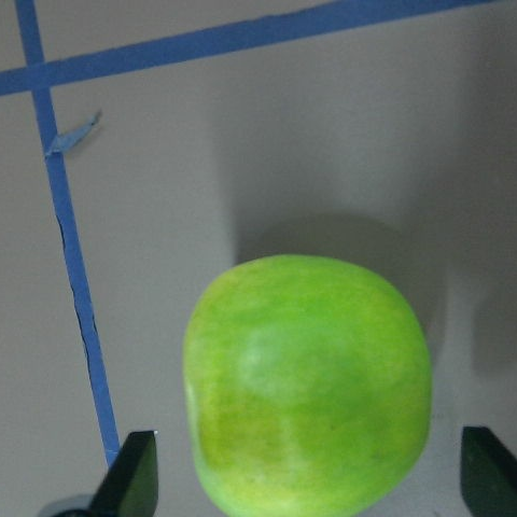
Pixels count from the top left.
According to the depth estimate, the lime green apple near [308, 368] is 12.6 cm from the camera.
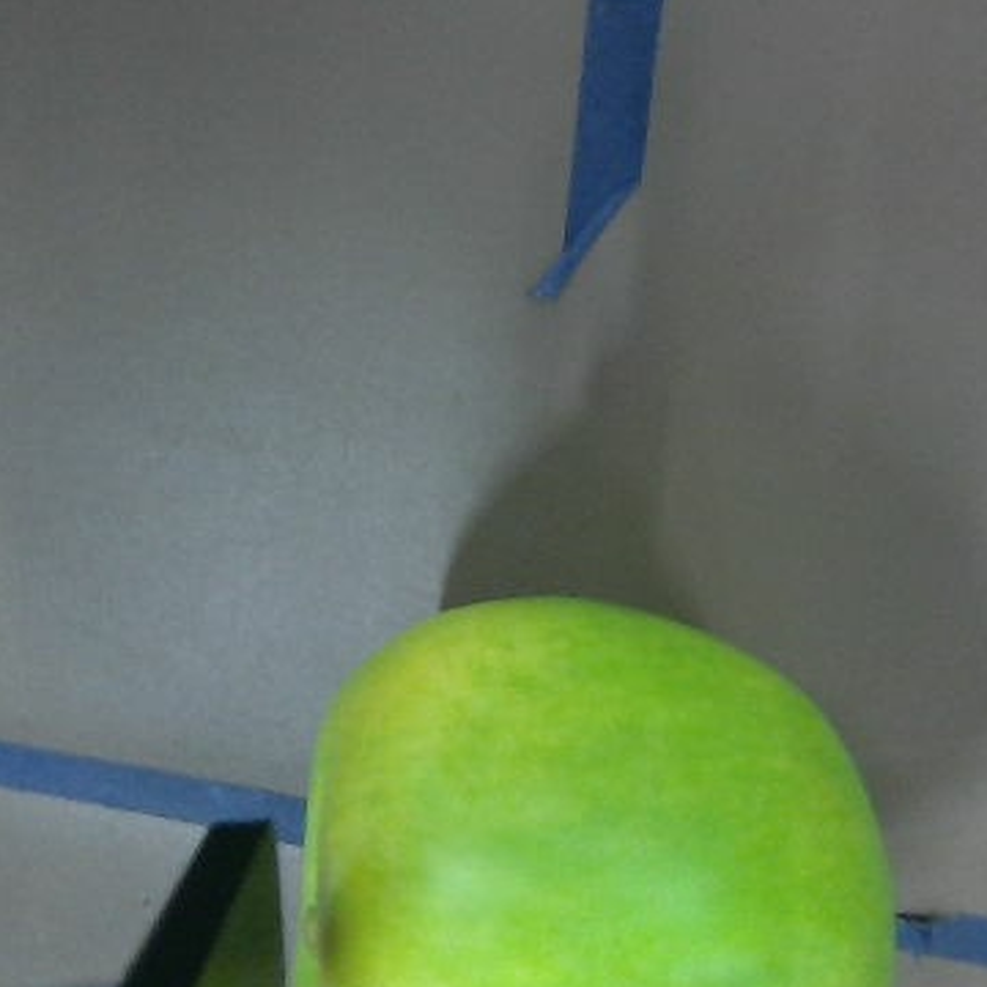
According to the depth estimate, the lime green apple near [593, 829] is 16.1 cm from the camera.
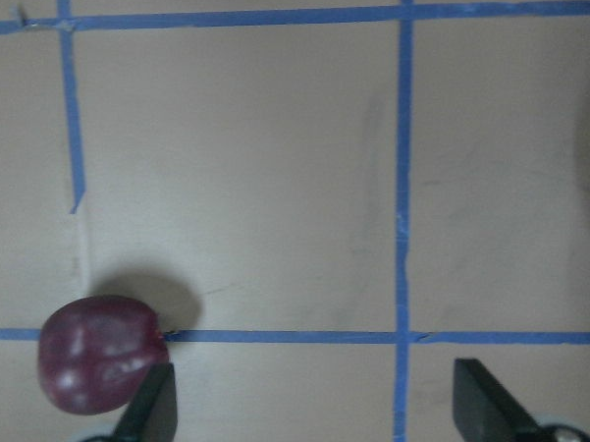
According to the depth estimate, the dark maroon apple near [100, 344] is 30.7 cm from the camera.
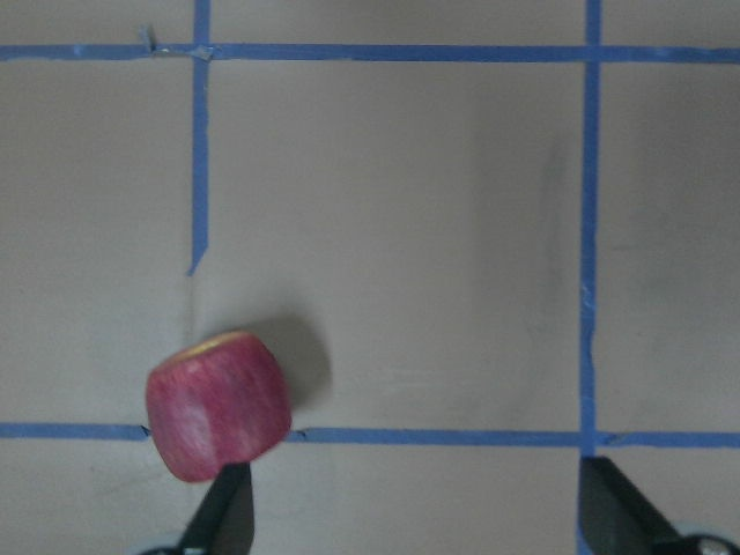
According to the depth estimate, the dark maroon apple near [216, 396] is 27.8 cm from the camera.
